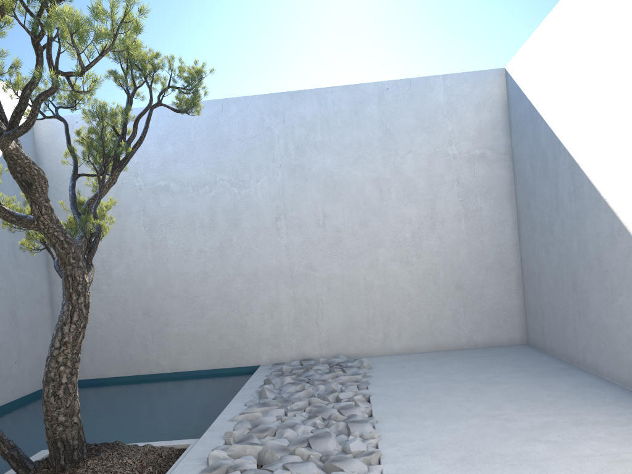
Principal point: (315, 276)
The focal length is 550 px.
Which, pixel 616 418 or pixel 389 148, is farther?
pixel 389 148

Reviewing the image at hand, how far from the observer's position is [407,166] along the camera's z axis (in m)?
5.48

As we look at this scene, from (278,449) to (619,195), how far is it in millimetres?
2585

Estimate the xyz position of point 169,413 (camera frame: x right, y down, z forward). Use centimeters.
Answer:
(-112, 104, 417)

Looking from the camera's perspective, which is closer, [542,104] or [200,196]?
[542,104]

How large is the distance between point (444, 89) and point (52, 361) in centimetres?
442

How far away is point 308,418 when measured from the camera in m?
3.55

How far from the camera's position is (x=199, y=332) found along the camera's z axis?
5.65 m

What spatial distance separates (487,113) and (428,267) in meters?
1.64

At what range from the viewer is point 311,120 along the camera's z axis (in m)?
5.52

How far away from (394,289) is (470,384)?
5.47ft

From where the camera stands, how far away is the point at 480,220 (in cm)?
546

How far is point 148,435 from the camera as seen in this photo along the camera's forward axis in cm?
363

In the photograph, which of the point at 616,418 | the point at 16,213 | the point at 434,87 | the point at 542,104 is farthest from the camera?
the point at 434,87

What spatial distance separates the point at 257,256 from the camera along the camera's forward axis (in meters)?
5.59

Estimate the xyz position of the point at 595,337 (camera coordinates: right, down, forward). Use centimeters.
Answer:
(201, 44, 392)

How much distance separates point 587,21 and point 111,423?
4.34m

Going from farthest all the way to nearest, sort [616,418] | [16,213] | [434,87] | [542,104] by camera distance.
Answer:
[434,87], [542,104], [616,418], [16,213]

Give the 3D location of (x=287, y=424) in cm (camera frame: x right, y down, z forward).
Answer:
(-17, 90, 332)

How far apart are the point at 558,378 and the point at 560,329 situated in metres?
0.74

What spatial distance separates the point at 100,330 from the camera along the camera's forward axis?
225 inches

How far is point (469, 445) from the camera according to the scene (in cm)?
276
